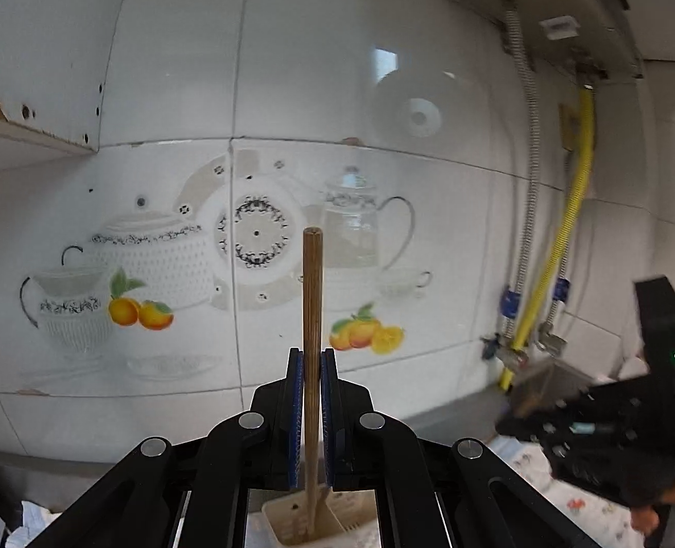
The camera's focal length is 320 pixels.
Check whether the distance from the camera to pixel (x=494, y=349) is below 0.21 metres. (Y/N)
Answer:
N
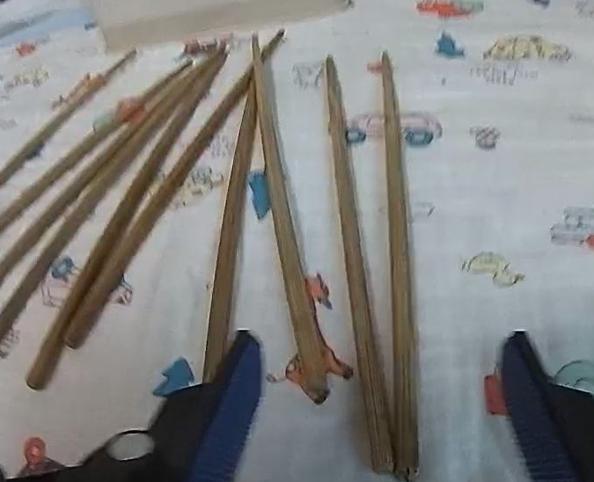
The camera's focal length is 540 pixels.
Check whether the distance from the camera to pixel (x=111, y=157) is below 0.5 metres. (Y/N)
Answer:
Y
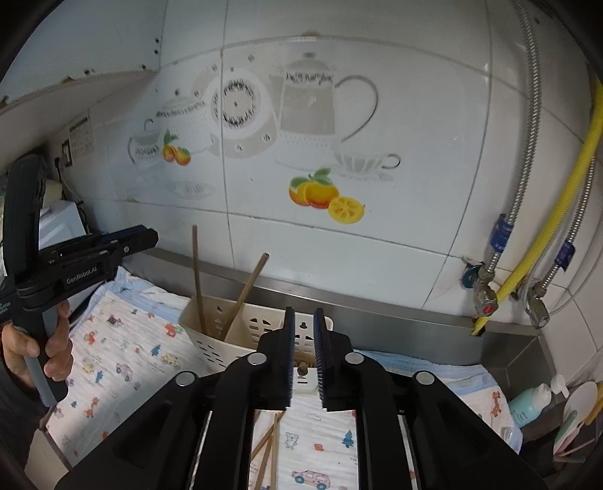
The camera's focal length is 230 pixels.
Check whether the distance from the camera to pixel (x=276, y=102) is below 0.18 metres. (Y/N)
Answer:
N
